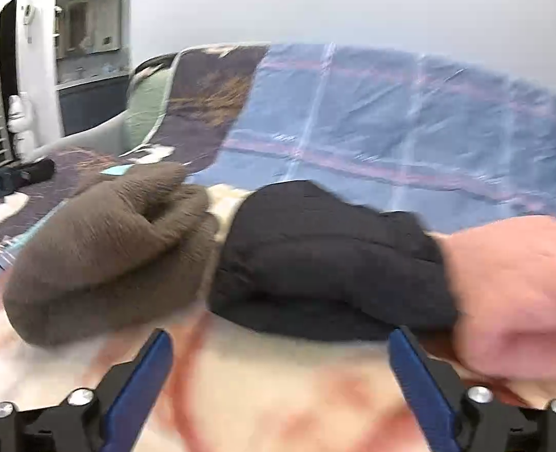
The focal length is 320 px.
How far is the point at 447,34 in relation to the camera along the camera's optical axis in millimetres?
844

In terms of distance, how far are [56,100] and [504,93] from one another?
123.50 inches

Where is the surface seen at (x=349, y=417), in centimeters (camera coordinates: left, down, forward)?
(-5.9, 15.7, 22.0)

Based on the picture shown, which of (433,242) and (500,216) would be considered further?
(500,216)

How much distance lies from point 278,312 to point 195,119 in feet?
3.472

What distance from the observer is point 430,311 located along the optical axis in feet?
0.891

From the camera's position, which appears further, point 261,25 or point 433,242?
point 261,25

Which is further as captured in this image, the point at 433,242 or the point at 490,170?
the point at 490,170

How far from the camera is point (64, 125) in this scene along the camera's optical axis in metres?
2.326

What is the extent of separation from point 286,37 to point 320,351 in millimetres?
1197

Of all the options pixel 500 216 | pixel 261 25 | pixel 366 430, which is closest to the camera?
pixel 366 430

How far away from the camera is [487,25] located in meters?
0.759

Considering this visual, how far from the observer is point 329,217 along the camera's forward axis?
0.332 metres

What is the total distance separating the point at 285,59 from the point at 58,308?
1044 mm

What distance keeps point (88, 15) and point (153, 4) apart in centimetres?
240.2

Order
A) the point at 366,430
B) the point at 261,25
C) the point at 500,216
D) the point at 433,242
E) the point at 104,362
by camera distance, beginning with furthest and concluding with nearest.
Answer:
the point at 261,25, the point at 500,216, the point at 433,242, the point at 104,362, the point at 366,430

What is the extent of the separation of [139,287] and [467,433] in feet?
1.040

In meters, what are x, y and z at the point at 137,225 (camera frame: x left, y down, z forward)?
(0.136, -0.002, 0.286)

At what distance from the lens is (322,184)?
0.869 m

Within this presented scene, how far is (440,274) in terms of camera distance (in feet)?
1.004

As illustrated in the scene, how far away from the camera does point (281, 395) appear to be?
9.52 inches

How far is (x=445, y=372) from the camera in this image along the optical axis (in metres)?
0.083

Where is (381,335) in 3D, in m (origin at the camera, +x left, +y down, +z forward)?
(-0.103, 0.107, 0.286)
